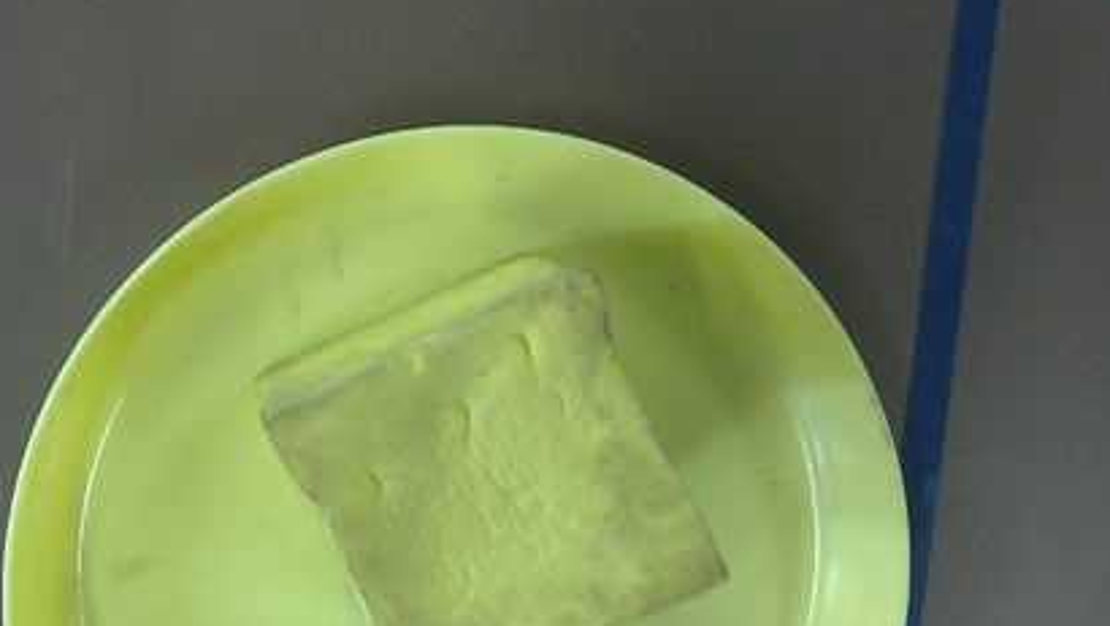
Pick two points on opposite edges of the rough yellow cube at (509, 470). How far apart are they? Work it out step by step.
True span ≈ 5.6 cm
Edge pixels: (340, 554), (639, 407)
Span in pixels = sqrt((639 - 340)^2 + (554 - 407)^2) = 333 px
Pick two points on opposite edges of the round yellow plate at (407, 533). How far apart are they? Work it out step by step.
True span ≈ 18.5 cm
Edge pixels: (9, 533), (905, 533)
Span in pixels = 905 - 9 = 896 px
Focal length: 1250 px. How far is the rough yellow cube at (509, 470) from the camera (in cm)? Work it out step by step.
Depth = focal length * true span / span in pixels = 1250 * 5.6 / 333 = 21.0 cm
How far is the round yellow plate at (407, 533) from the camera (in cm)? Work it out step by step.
Depth = focal length * true span / span in pixels = 1250 * 18.5 / 896 = 25.8 cm
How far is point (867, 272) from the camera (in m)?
0.277
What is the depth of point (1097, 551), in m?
0.287
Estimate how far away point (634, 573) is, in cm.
21.1
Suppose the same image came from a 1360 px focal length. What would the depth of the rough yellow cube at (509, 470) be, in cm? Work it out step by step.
Depth = focal length * true span / span in pixels = 1360 * 5.6 / 333 = 22.9 cm
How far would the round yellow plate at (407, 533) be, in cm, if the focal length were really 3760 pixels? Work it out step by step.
Depth = focal length * true span / span in pixels = 3760 * 18.5 / 896 = 77.6 cm
